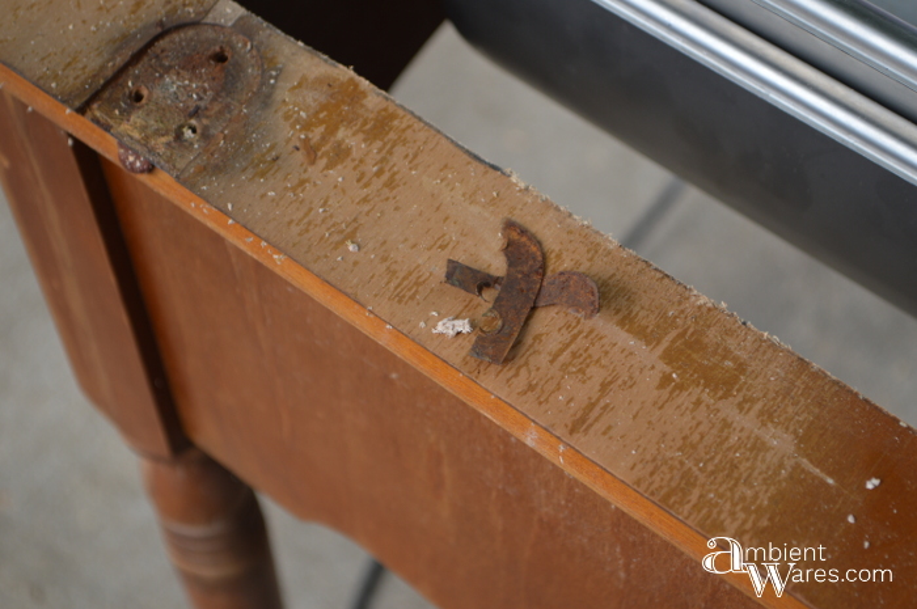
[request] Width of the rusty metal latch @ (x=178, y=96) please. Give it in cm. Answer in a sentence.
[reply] It measures about 2.7 cm.
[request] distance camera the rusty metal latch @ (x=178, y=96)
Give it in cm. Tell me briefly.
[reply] 31.6 cm, roughly.
